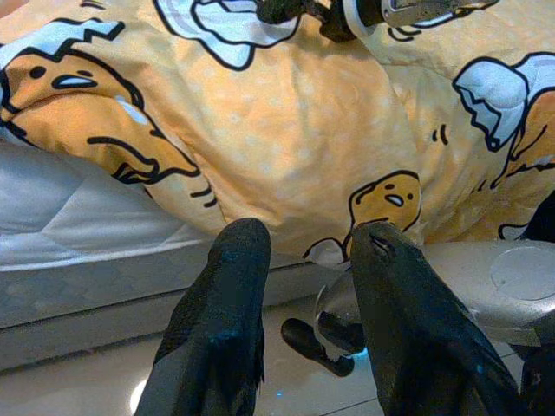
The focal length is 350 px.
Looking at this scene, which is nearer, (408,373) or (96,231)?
(408,373)

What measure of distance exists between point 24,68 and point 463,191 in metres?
0.50

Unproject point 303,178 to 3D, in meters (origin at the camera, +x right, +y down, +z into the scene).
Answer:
(0.021, -0.029, 0.360)

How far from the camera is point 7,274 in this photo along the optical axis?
1.288 feet

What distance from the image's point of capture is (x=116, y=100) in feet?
1.01

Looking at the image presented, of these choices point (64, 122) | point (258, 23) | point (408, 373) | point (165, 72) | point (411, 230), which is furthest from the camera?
point (411, 230)

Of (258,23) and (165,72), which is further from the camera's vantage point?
(258,23)

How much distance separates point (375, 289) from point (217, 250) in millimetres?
38

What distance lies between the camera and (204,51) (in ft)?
1.22

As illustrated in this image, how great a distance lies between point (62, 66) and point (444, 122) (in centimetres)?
40.1

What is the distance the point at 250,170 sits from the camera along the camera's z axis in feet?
1.13

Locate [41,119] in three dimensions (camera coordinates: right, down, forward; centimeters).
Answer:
(-18.9, -6.9, 27.3)

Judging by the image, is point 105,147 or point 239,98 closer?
point 105,147

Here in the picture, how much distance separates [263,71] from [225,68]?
4.0 cm

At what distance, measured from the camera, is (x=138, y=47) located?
1.074ft

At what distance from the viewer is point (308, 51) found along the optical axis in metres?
0.39

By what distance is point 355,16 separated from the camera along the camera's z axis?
341mm

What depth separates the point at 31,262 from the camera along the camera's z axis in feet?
1.25

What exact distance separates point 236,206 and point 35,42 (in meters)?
0.22

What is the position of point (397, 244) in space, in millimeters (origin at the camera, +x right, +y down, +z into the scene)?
(27, 9, 83)

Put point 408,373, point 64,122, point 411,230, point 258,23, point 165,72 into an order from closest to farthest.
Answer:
point 408,373 < point 64,122 < point 165,72 < point 258,23 < point 411,230

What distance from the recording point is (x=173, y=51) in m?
0.36

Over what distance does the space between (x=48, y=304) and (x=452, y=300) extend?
0.57 m
